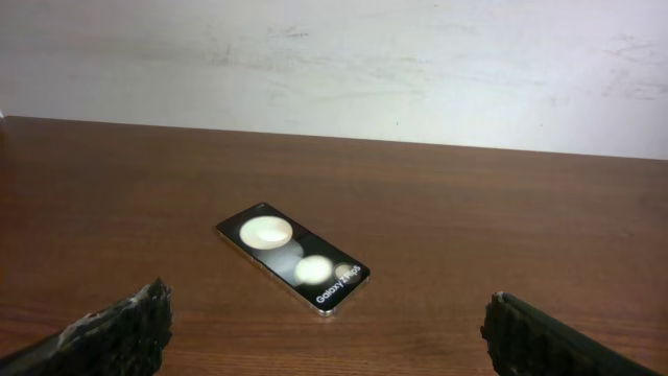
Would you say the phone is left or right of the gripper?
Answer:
left
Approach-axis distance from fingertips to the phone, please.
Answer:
191 mm
